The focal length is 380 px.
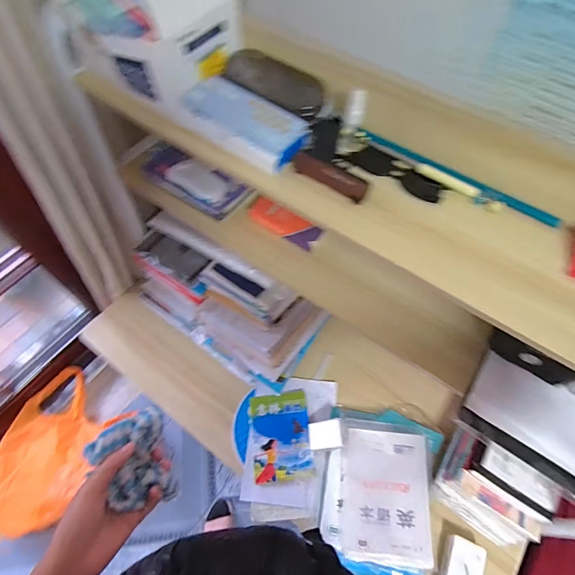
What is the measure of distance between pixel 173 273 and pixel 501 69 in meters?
0.78

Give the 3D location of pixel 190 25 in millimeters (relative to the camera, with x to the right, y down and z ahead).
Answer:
(-130, -350, 506)

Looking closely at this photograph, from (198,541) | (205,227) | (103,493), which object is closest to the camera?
(103,493)

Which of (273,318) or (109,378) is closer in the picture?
(273,318)

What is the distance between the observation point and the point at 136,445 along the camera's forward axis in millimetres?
436

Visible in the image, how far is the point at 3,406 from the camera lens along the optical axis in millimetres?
1310

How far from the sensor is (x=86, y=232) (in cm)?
89.7

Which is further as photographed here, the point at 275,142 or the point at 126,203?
the point at 126,203

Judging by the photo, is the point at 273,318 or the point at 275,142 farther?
the point at 273,318

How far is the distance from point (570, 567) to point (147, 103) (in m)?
1.22

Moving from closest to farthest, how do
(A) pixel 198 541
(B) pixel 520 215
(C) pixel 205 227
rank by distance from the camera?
(A) pixel 198 541 < (B) pixel 520 215 < (C) pixel 205 227

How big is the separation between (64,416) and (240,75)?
1.33m

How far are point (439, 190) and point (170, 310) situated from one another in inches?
32.42

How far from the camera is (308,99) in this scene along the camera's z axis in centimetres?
55.4

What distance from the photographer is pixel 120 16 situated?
54.0cm

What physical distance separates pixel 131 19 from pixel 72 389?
132.6cm

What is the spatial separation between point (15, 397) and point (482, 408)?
1.47 m

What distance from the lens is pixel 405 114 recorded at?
0.55 metres

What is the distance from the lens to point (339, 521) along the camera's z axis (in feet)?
2.74

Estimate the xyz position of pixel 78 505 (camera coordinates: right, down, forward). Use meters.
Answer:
(-0.209, 0.218, 0.378)

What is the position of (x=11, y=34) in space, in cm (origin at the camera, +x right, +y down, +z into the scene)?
(-39.1, -35.7, 53.7)

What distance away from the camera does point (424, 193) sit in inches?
20.52

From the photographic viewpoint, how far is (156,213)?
968mm
